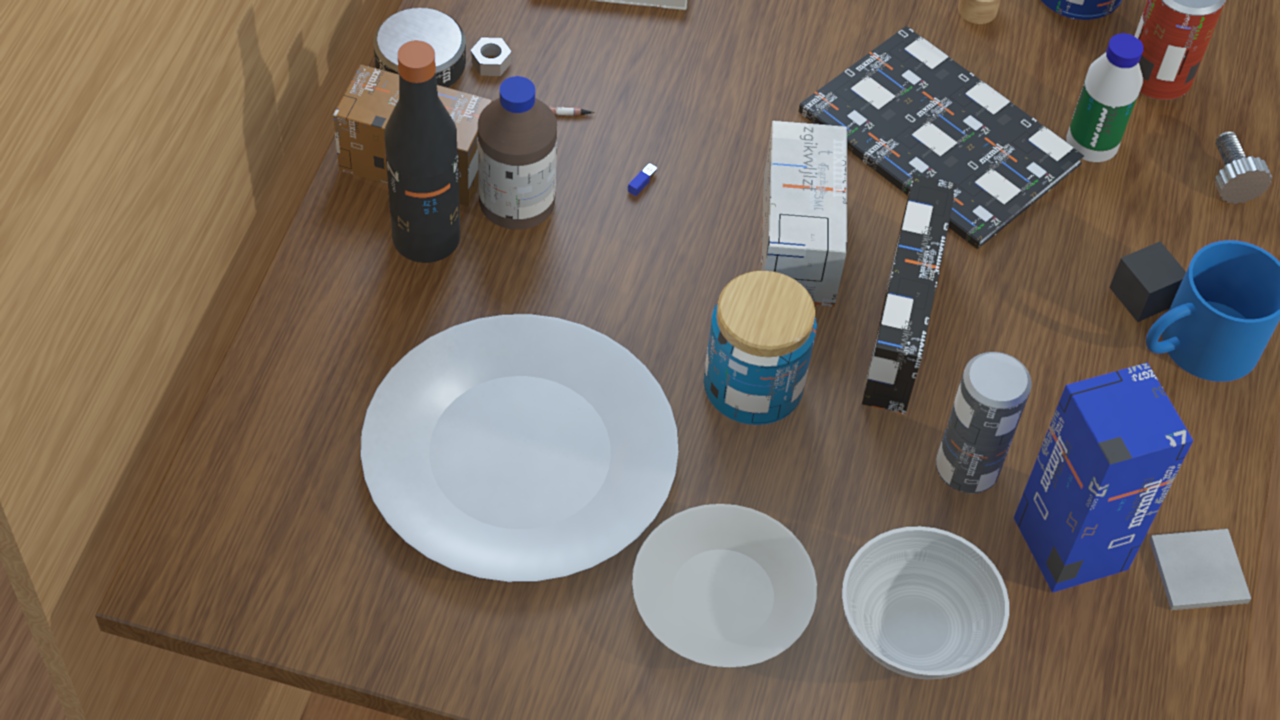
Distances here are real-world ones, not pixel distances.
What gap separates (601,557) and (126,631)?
0.37 meters

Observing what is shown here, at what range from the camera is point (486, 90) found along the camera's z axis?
1908mm

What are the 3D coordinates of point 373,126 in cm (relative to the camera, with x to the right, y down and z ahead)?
(-23.1, -20.3, 177.7)

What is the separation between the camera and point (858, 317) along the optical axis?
177.9 cm

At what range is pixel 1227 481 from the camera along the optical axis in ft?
5.58

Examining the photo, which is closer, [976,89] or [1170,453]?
[1170,453]

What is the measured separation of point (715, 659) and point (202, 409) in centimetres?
47.6

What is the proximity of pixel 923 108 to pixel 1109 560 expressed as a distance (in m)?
0.50

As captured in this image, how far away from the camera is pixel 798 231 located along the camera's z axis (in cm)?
173.0

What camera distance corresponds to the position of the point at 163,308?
1.66m

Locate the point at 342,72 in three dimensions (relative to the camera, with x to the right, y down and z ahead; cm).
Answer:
(-28.7, -27.7, 197.2)

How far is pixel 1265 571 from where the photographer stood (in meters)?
2.67

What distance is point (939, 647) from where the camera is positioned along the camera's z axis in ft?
5.23

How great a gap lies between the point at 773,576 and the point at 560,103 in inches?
20.83

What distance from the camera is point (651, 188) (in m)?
1.85

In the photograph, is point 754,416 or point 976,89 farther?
point 976,89

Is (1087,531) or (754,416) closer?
(1087,531)
